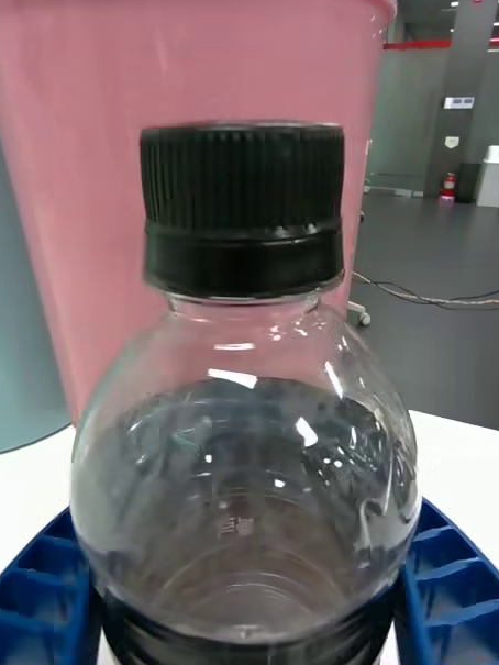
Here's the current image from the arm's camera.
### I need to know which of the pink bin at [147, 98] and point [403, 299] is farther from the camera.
point [403, 299]

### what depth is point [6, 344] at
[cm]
roughly 23.6 centimeters

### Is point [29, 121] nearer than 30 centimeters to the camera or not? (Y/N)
Y

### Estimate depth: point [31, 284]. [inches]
roughly 9.2 inches

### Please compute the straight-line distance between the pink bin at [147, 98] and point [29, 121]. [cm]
roughly 4.4 centimeters

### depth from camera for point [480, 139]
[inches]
roughly 201.3 inches

